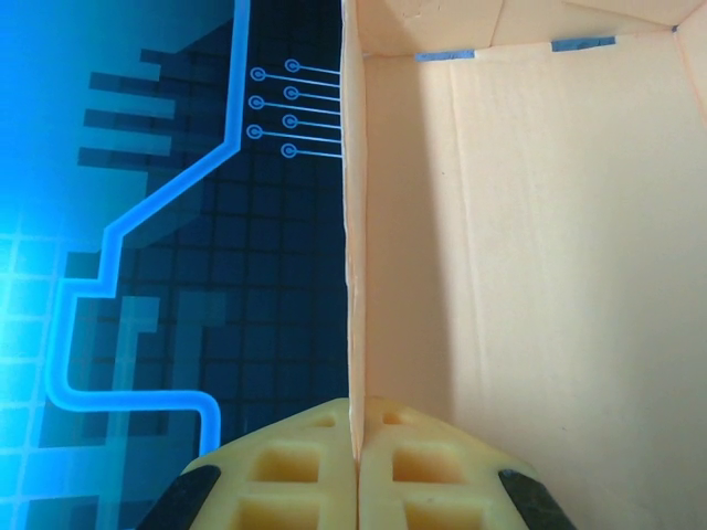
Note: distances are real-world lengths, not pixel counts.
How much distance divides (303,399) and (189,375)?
11.2cm

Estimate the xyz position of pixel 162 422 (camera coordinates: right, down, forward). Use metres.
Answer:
(-0.176, 0.146, 0.394)

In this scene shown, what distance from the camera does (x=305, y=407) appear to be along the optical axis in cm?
42.7

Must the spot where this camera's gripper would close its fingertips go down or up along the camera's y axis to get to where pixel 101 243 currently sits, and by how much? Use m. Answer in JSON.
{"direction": "up", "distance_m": 0.055}

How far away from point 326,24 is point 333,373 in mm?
421

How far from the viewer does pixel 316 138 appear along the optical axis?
1.623 ft

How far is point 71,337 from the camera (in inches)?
15.45

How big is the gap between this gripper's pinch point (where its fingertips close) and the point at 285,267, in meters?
0.37

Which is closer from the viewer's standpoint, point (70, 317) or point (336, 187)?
point (70, 317)

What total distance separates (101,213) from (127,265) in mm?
59

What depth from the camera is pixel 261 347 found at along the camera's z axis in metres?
0.43

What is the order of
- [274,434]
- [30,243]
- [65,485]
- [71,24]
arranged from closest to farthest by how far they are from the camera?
1. [274,434]
2. [65,485]
3. [30,243]
4. [71,24]

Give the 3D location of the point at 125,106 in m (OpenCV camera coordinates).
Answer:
(-0.241, -0.167, 0.450)

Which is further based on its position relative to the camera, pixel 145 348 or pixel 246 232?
pixel 246 232

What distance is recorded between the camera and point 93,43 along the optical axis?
45.5cm

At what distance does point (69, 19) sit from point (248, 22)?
187 mm

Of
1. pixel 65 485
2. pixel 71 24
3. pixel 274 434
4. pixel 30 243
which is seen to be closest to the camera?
pixel 274 434

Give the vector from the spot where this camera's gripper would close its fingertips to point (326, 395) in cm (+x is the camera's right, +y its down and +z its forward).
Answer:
(-2.9, 9.8, 34.1)

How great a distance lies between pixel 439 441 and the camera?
72mm

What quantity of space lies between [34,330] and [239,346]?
0.18 metres

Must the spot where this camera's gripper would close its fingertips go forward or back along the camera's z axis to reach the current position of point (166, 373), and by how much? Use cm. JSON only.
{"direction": "forward", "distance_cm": 31.1}

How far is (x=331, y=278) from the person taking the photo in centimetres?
46.2

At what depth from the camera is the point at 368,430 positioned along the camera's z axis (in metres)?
0.07

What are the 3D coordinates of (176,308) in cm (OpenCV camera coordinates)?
(-17.3, 4.3, 41.9)

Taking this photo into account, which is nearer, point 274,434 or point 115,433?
point 274,434

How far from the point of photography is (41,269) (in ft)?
1.31

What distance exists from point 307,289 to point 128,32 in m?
0.34
